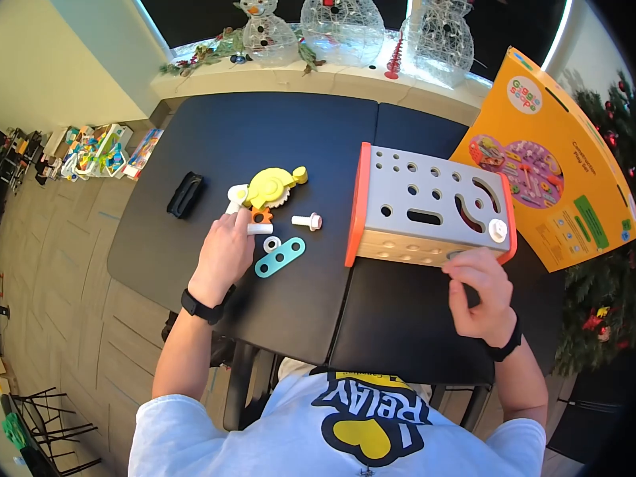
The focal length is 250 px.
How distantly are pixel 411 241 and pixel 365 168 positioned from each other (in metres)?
0.112

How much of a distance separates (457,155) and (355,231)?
13.44 inches

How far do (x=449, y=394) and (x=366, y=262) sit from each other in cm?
108.5

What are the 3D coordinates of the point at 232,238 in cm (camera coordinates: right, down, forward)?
(-12.5, 0.0, 34.3)

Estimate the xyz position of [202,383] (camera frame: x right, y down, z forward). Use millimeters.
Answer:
(-182, 241, 315)

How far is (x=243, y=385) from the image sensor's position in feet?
1.402

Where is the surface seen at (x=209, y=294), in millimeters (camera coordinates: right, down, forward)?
(-154, 82, 320)

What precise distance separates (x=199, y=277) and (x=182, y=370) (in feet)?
0.504

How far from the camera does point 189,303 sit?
12.18 inches

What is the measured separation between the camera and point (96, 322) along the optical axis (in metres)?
1.152

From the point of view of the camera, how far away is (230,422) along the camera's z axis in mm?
395

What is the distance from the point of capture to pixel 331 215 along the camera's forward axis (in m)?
0.461

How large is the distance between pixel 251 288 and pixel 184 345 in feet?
0.563

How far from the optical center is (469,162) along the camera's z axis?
42.7 cm

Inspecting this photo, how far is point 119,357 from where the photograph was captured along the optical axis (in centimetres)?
110.3

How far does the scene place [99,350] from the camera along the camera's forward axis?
3.558 feet

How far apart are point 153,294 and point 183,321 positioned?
0.232 metres

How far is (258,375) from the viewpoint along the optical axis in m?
0.605
